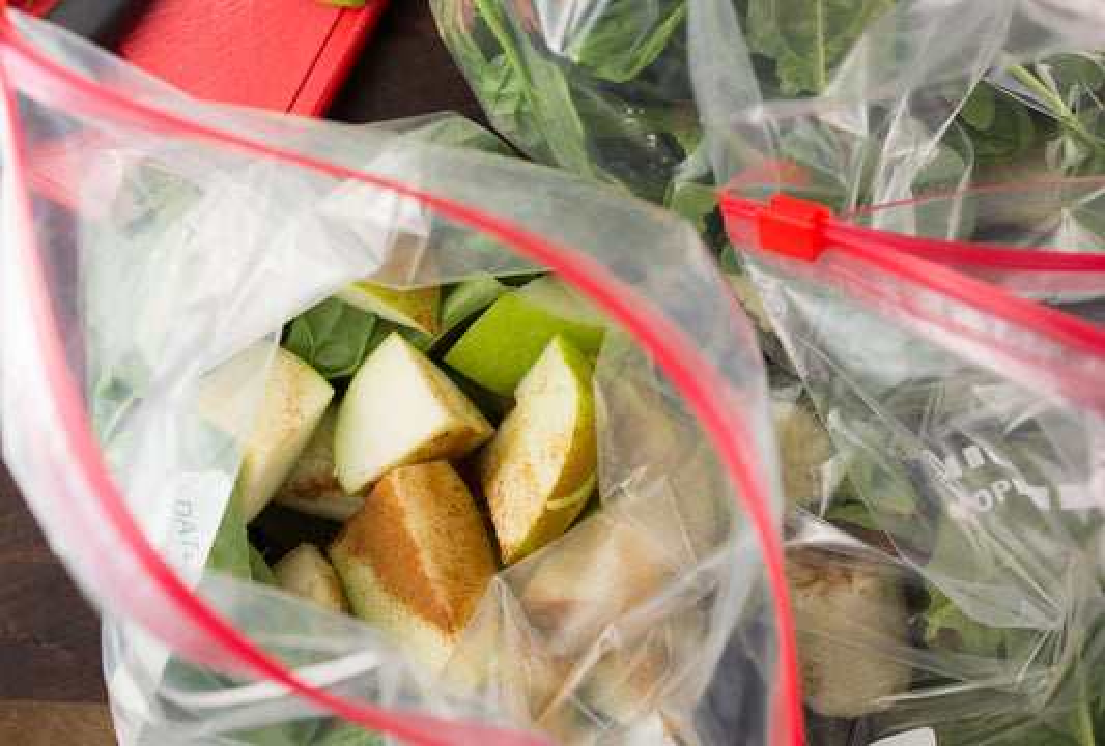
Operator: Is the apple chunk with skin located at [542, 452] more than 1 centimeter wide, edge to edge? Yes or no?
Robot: Yes.
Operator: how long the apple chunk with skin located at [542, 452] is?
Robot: 5.1 centimeters or so.
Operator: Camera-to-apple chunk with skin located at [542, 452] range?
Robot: Depth: 37.4 centimeters.
